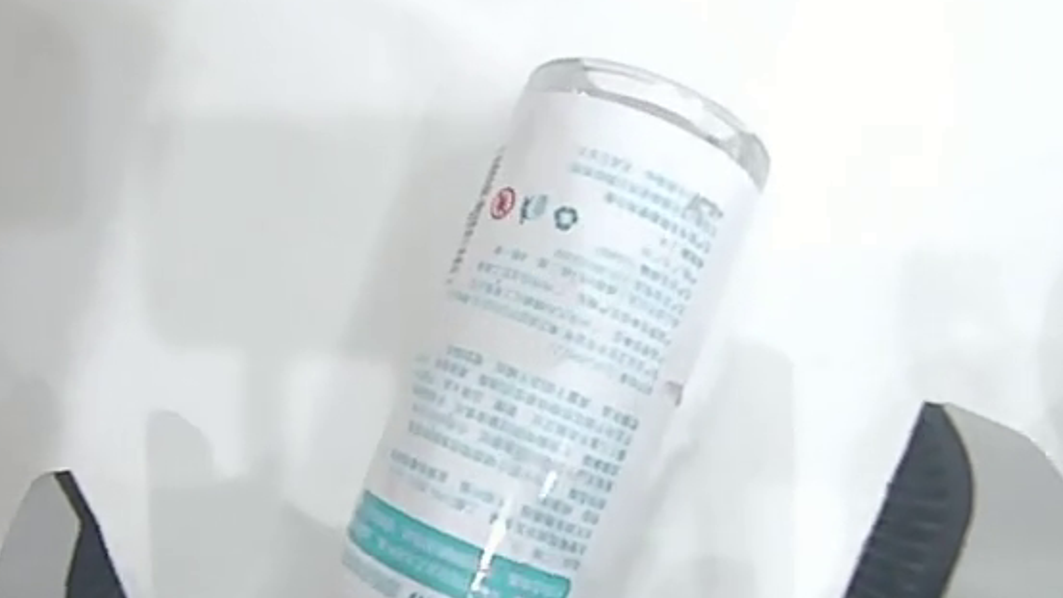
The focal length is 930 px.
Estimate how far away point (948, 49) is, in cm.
16.4
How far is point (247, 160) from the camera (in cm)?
16.4
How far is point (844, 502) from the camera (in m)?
0.168
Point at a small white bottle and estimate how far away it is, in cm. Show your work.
Pixel: (516, 462)
Endpoints: (368, 478), (616, 572)
Apparent size = √((616 − 368)² + (572 − 478)²) = 265 px
Actual size ≈ 4.0 cm
Depth = focal length × actual size / apparent size = 930 × 4.0 / 265 = 14.0 cm
